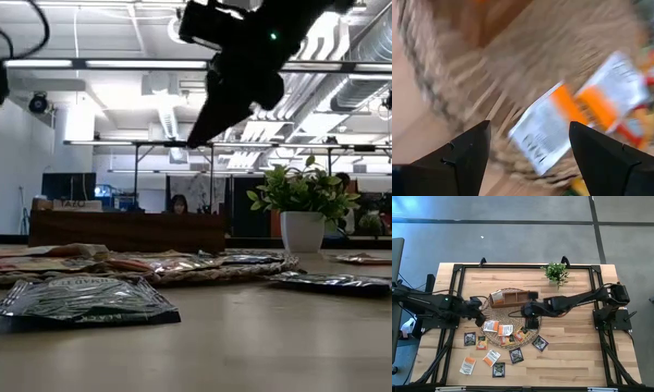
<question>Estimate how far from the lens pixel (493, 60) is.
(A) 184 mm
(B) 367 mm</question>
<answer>(A)</answer>
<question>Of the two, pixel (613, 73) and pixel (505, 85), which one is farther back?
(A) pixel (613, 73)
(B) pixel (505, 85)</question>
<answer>(A)</answer>
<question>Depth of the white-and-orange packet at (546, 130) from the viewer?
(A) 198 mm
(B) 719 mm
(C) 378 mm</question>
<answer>(A)</answer>
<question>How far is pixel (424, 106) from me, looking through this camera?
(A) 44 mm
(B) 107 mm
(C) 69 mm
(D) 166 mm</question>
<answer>(D)</answer>
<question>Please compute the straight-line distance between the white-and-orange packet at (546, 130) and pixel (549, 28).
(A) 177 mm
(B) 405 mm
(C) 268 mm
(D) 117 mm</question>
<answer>(D)</answer>
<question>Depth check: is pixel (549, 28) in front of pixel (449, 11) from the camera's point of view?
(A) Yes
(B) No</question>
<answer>(B)</answer>
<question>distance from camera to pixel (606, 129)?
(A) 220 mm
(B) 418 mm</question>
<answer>(A)</answer>
